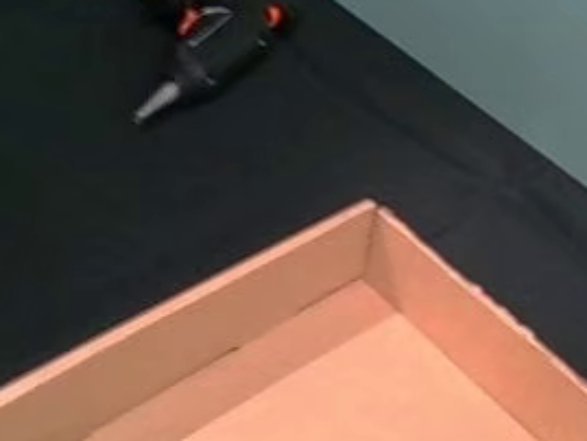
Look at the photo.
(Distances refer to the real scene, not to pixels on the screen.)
Compute the norm of the vector from the spot at x=332, y=278 to the spot at x=88, y=322. Tell me briefly.
I'd say 9.6 cm.
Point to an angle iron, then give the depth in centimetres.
This image doesn't seem to have an angle iron in it.
Where in the image do you see the box, and how far from the camera (in centimetres)?
x=90, y=394, 28.4 cm
